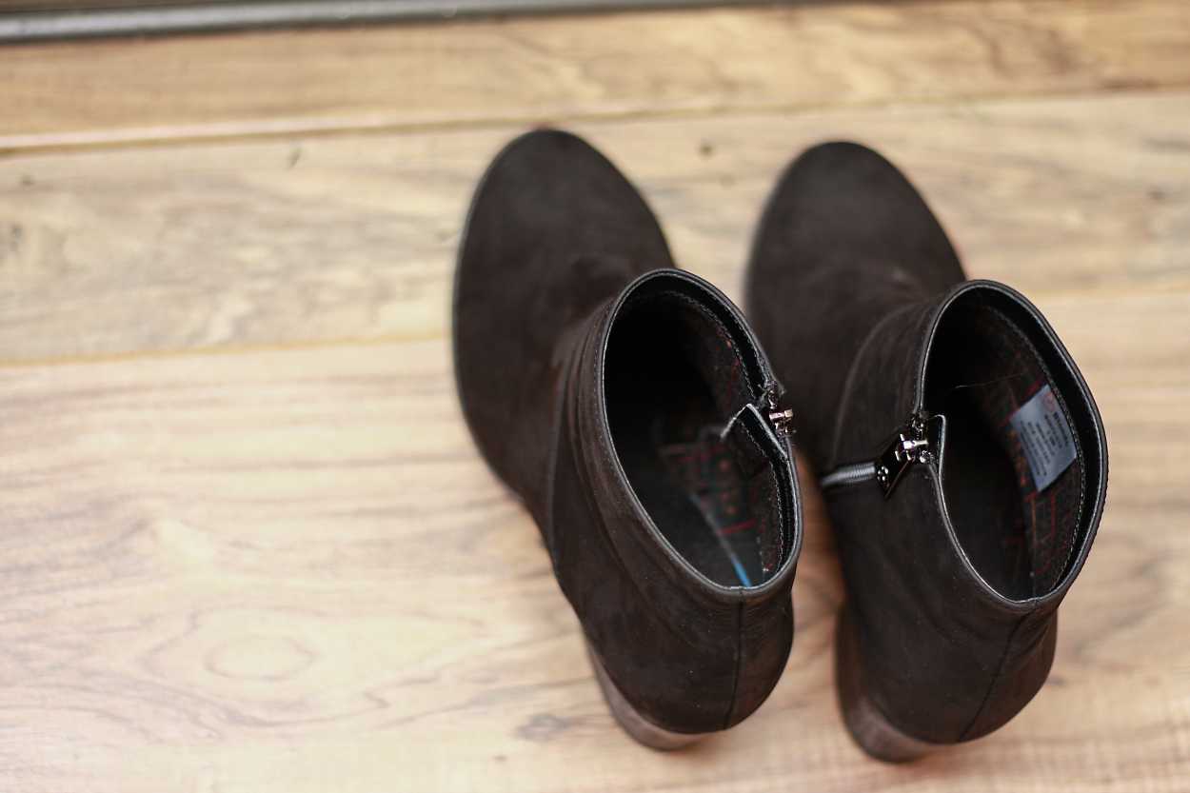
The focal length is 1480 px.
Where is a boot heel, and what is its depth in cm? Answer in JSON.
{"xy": [864, 706], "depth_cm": 54.2}
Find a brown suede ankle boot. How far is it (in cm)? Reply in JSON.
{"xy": [923, 452], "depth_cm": 48.6}
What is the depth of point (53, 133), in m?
0.609
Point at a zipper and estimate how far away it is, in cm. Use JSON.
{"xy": [894, 456], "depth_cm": 50.2}
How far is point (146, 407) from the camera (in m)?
0.575
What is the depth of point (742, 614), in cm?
46.2
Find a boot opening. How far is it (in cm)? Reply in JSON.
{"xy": [685, 431], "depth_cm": 55.9}
